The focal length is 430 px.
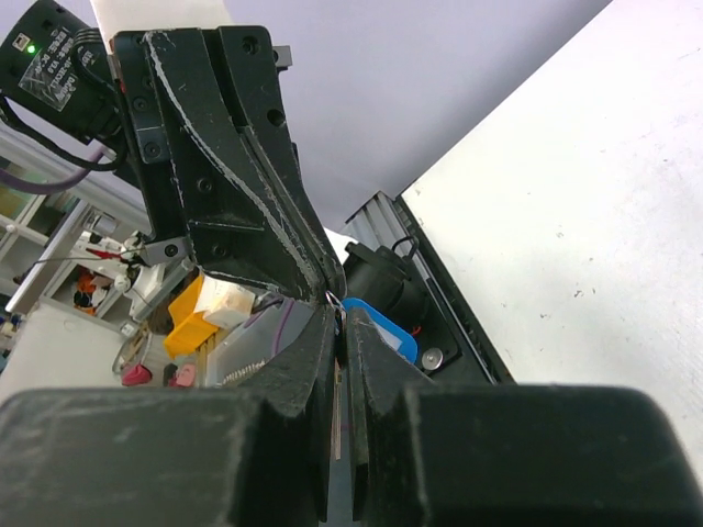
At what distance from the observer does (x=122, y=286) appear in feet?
4.411

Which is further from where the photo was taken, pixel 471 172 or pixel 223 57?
pixel 471 172

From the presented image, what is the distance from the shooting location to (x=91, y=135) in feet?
0.757

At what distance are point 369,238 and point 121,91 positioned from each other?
61.4 cm

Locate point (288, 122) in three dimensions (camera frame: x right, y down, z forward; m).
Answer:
(-0.099, -0.227, 0.701)

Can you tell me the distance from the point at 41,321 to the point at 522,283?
113.82 inches

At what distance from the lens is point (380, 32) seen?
2.118 feet

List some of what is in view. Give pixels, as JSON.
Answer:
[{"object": "thin silver key", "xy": [334, 423]}, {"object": "thin metal ring", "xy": [332, 299]}]

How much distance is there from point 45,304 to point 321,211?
8.459 feet

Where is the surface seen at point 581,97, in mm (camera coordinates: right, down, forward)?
(322, -229, 594)

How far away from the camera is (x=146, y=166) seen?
0.186 meters

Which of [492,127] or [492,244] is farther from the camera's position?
[492,127]

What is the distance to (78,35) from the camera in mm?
214

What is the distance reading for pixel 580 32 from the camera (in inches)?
26.01

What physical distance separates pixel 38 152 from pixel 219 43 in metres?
0.590

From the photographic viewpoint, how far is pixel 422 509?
0.032m

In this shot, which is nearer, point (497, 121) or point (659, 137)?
point (659, 137)

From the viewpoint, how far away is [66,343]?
2.560 metres
